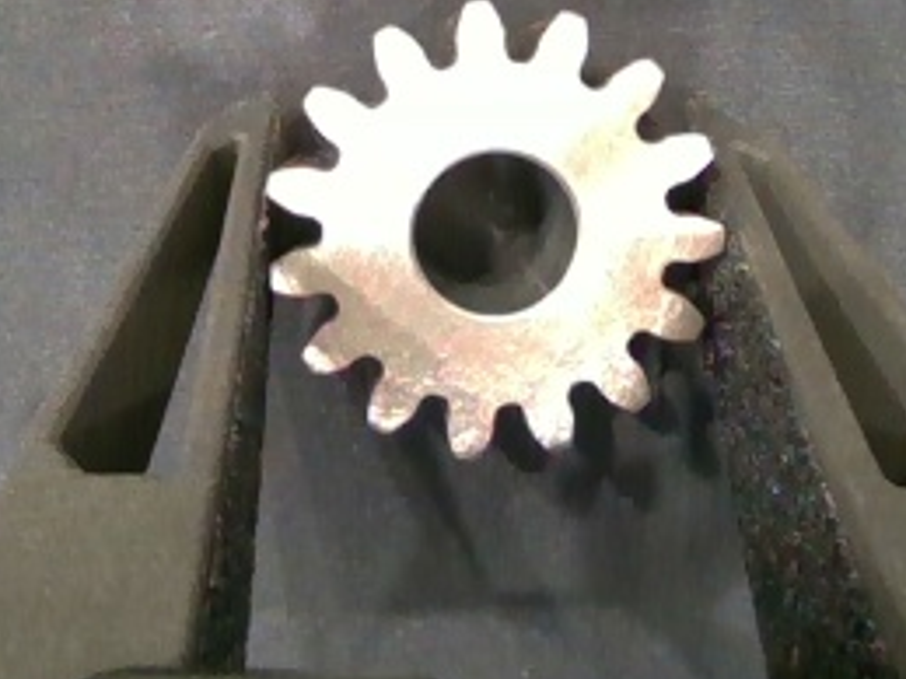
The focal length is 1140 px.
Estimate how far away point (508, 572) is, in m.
0.135
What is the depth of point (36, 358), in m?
0.131
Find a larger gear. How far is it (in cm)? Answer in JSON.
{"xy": [501, 229], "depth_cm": 12.8}
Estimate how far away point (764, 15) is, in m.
0.130
